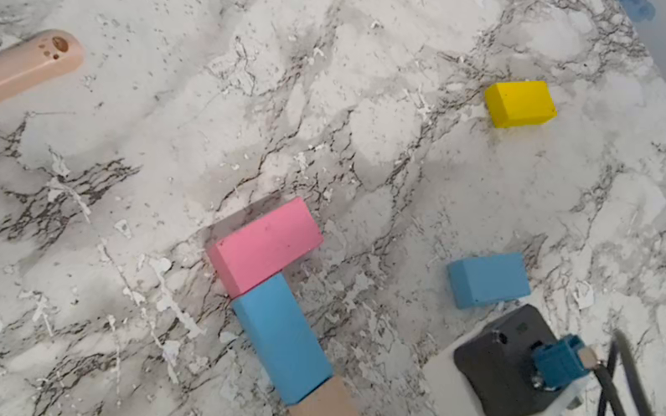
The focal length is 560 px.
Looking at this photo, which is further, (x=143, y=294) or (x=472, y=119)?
(x=472, y=119)

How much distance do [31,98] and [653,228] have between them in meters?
0.508

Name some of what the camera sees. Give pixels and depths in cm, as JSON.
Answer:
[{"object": "light blue block", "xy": [279, 339], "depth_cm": 28.8}, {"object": "yellow block", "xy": [518, 104], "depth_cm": 45.4}, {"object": "pink block", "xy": [265, 243], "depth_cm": 30.0}]

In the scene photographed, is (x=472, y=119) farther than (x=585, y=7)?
No

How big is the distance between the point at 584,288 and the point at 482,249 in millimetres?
104

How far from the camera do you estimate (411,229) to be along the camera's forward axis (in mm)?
376

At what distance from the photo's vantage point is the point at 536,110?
46.3 cm

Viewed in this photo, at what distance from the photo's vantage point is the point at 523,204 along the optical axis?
44.1cm

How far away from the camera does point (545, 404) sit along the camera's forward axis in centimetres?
20.3

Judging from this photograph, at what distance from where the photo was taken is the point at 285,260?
0.995 ft

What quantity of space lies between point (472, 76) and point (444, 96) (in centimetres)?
4.2

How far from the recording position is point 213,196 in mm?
309

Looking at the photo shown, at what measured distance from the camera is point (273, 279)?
295 millimetres

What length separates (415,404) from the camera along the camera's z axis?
337 mm

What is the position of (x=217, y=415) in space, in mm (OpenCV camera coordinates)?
(-58, 96, 275)

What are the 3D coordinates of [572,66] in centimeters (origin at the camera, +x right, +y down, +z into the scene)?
(22.0, -12.2, 53.7)

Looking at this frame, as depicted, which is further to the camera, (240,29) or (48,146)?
(240,29)

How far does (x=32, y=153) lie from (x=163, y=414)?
5.30 inches
